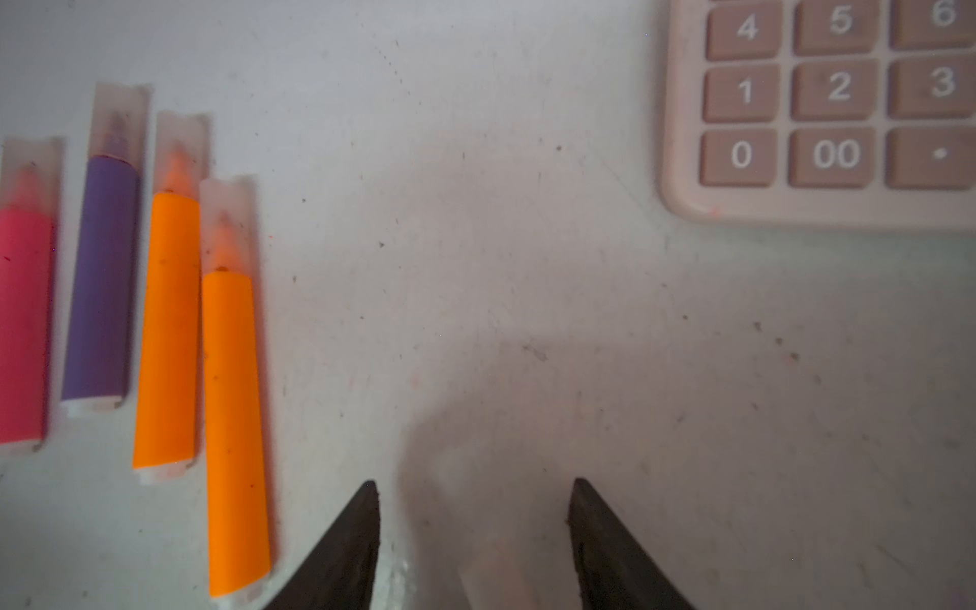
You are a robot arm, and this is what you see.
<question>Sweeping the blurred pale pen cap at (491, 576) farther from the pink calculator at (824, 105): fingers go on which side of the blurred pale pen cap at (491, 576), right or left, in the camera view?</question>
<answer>Right</answer>
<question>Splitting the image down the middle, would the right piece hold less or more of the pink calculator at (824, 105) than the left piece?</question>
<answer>More</answer>
